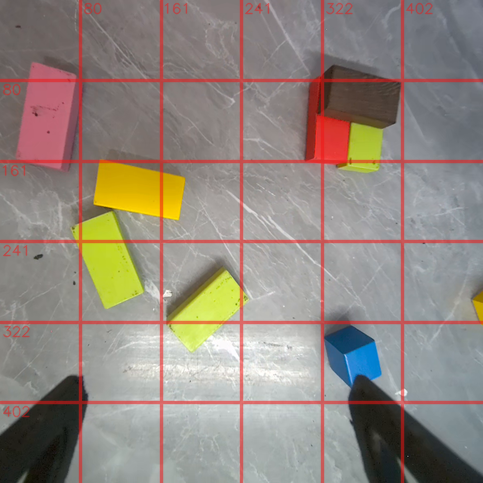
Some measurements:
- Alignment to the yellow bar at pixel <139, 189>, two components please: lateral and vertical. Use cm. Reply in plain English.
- Centering the claw on the yellow bar at pixel <139, 189> means moving it 5.3 cm left and 2.9 cm up.
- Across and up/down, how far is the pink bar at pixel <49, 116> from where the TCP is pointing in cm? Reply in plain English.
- The sideways and vertical offset from the gripper's axis to the pink bar at pixel <49, 116> is 10.9 cm left and 7.4 cm up.
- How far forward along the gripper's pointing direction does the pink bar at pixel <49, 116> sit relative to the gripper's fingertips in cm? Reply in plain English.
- Looking down the gripper's axis, the fingertips are behind the pink bar at pixel <49, 116> by 13.5 cm.
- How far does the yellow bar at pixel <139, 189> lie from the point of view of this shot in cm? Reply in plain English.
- Along the camera's viewing axis, the yellow bar at pixel <139, 189> is 19.4 cm out.
